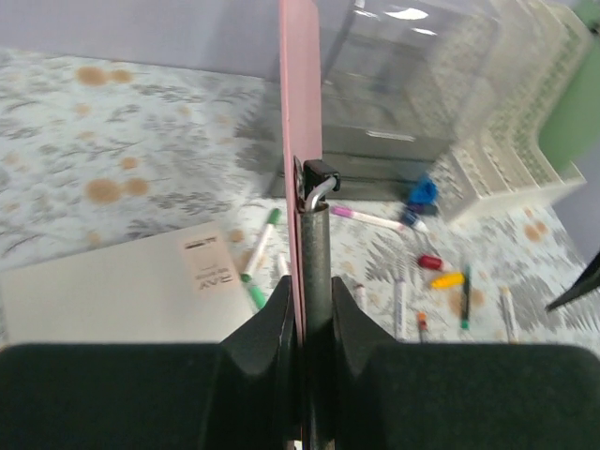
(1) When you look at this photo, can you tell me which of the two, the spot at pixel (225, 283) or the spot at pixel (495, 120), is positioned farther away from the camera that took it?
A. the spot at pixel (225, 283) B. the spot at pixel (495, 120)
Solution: B.
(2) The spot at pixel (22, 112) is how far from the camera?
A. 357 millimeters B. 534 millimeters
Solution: B.
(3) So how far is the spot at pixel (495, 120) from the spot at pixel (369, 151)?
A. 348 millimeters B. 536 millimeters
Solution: A.
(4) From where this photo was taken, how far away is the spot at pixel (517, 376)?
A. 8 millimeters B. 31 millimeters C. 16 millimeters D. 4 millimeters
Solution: B.
